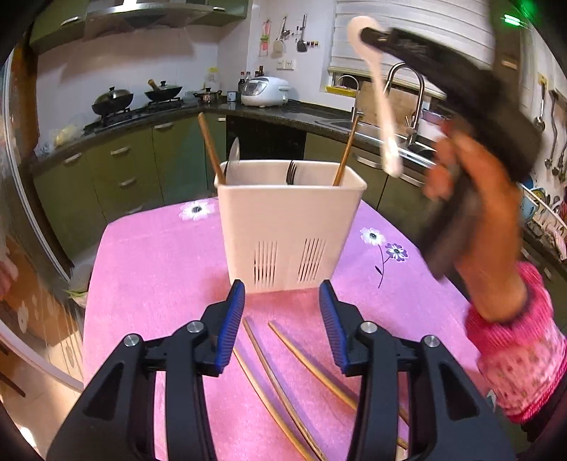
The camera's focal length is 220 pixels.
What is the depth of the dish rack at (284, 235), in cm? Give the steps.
Real span ≈ 13.1 cm
Edges: (222, 227), (351, 222)
Apparent span = √((351 - 222)² + (227 - 222)²) = 129 px
Distance = focal length · real span / apparent span = 220 · 13.1 / 129 = 22.3 cm
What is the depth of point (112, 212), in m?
1.140
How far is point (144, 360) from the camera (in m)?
0.063
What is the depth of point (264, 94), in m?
1.147
